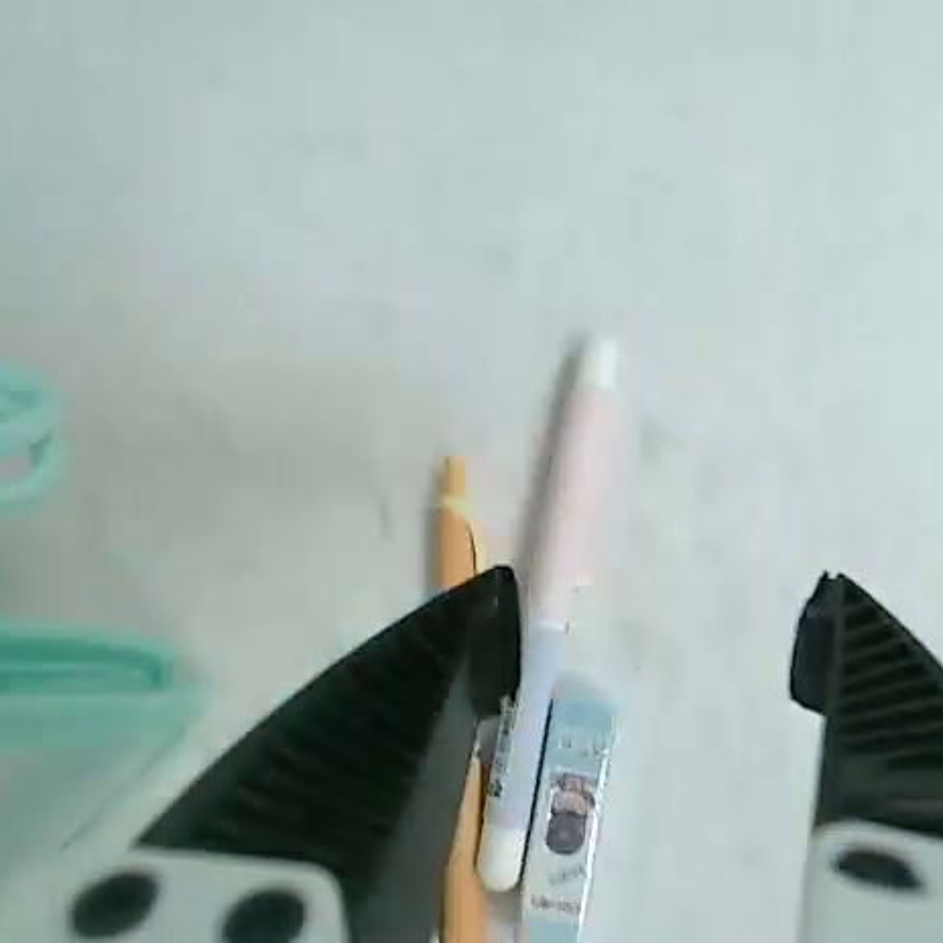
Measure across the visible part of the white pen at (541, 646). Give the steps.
Physical size ≈ 14.4 cm
Opposite edges: (490, 889), (607, 341)
Apparent size = sqrt((607 - 490)^2 + (889 - 341)^2) = 560 px
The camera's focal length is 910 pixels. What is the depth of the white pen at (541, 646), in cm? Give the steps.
Depth = focal length * physical size / apparent size = 910 * 14.4 / 560 = 23.4 cm
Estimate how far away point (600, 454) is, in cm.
25.0
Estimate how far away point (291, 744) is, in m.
0.096
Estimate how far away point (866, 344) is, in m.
0.262
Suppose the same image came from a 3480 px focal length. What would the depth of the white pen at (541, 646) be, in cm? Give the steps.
Depth = focal length * physical size / apparent size = 3480 * 14.4 / 560 = 89.5 cm
